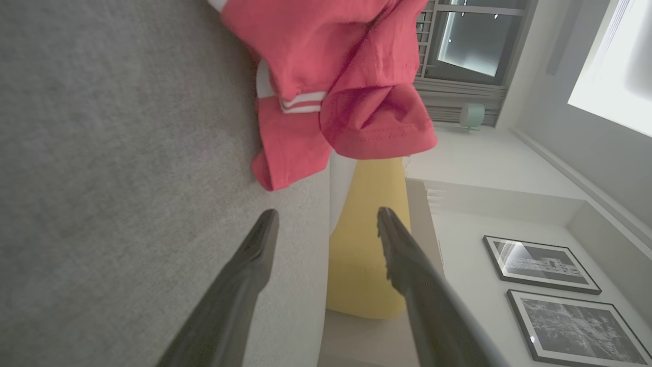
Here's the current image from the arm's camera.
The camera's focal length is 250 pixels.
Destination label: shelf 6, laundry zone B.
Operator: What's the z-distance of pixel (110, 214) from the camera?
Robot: About 9 cm.
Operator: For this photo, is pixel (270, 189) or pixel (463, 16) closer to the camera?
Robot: Pixel (270, 189).
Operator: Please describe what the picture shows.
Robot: A gripper is positioned over a grey fabric surface on which a red garment with white stripes lies, with a yellow cushion, a window and two framed pictures in a room that appears tilted.
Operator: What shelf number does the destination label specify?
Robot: Shelf 6
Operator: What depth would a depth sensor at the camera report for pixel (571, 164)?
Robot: About 247 cm.
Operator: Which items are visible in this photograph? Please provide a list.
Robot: Garment, grey upholstered surface, cushion, framed pictures, window, gripper fingers
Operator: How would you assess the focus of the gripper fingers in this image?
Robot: The gripper fingers appear somewhat blurred.
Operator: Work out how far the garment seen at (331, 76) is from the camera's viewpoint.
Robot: About 15 cm.
